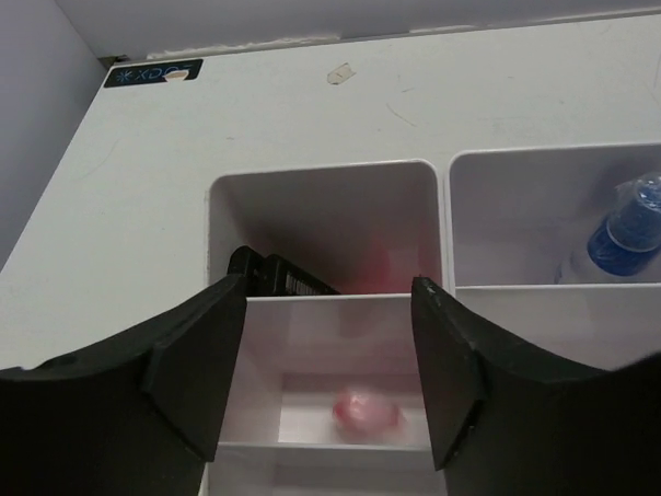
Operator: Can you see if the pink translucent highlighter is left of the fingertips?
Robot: No
